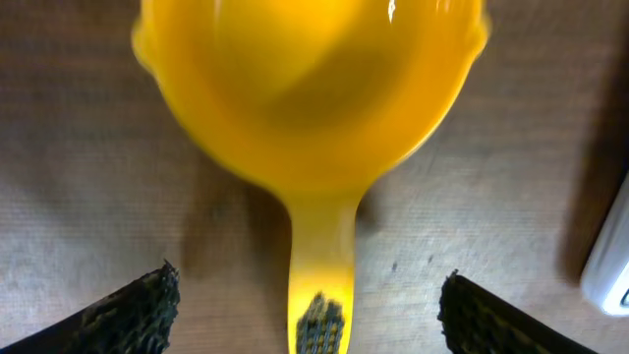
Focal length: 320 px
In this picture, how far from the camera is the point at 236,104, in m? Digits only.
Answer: 0.088
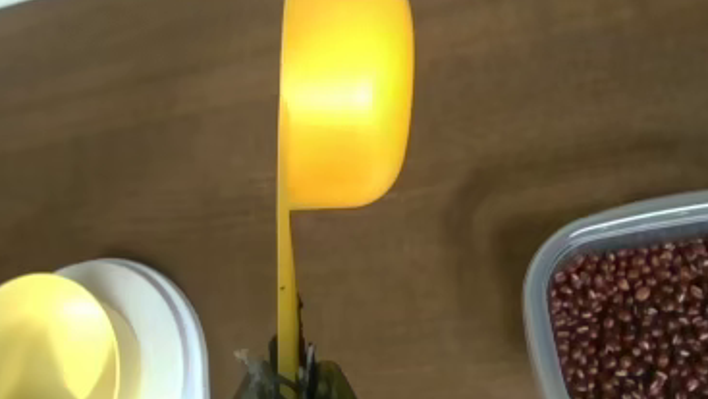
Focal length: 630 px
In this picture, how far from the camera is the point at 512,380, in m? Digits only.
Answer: 0.375
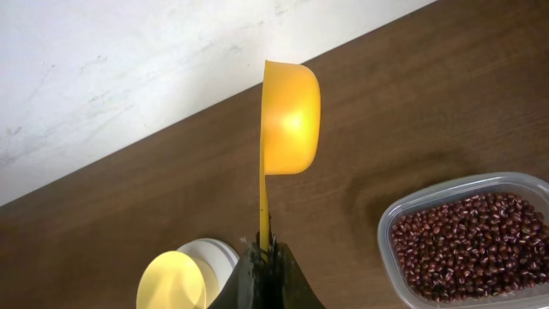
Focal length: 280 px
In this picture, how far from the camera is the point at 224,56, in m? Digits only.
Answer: 0.457
